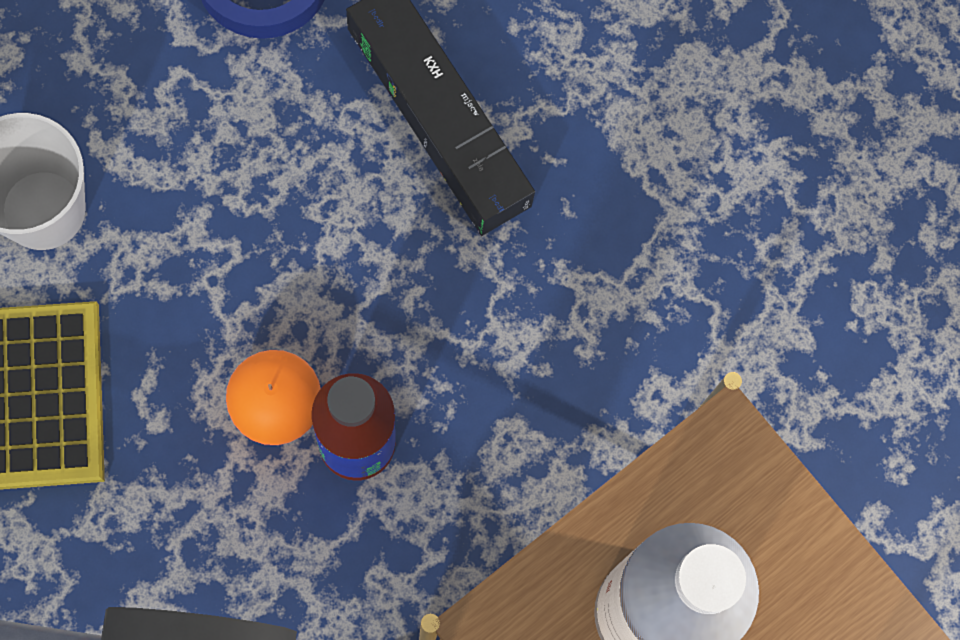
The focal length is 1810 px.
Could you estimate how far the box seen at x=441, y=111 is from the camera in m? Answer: Approx. 1.32 m.
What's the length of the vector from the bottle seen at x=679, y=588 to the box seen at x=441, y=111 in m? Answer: Approx. 0.59 m.
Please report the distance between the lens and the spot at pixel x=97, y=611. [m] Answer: Approx. 1.26 m.
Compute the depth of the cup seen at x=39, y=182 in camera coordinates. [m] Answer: Approx. 1.33 m.
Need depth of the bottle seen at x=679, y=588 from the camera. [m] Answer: Approx. 0.81 m.
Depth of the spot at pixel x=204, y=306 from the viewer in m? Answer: Approx. 1.32 m.
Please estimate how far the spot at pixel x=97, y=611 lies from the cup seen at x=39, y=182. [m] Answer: Approx. 0.32 m.
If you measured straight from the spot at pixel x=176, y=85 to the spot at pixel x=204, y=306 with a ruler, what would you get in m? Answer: Approx. 0.17 m.
